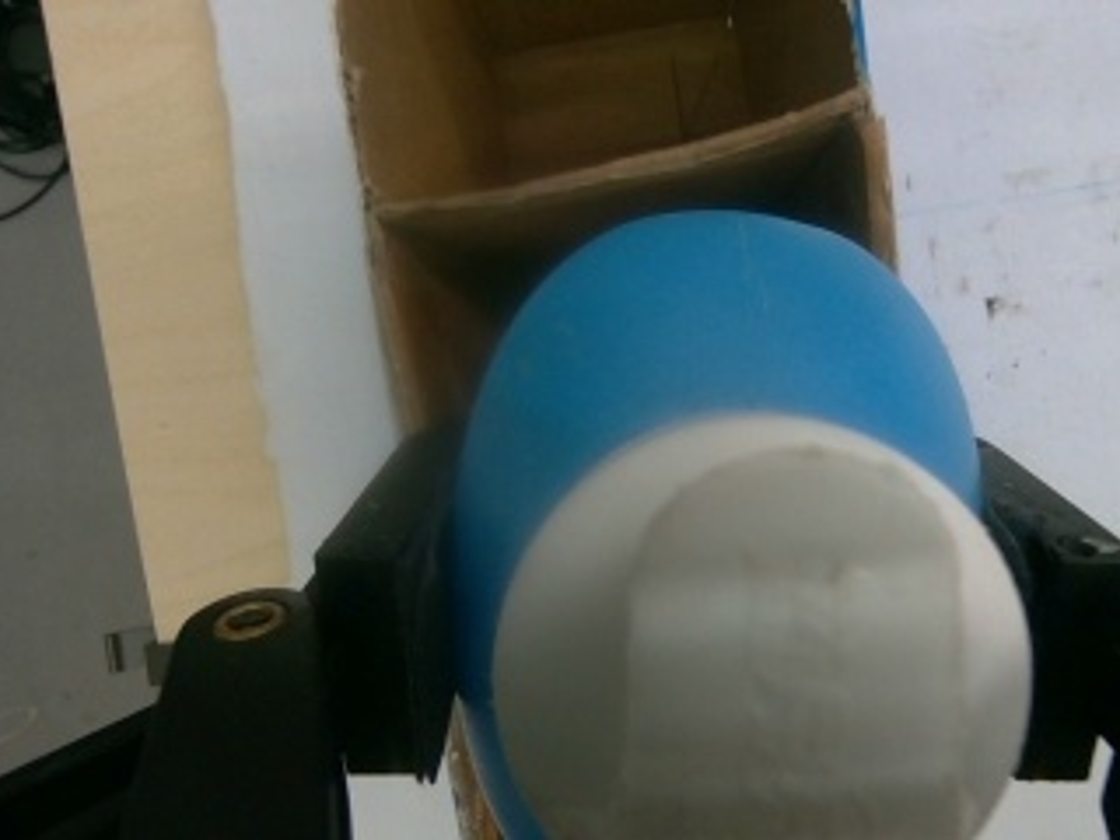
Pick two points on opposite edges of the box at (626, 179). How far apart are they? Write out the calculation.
Actual size ≈ 9.7 cm
Opposite edges: (368, 215), (885, 143)
Size in pixels = √((885 − 368)² + (215 − 143)²) = 522 px
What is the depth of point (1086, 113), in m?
0.288
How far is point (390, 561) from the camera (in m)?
0.072
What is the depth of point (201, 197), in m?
0.343
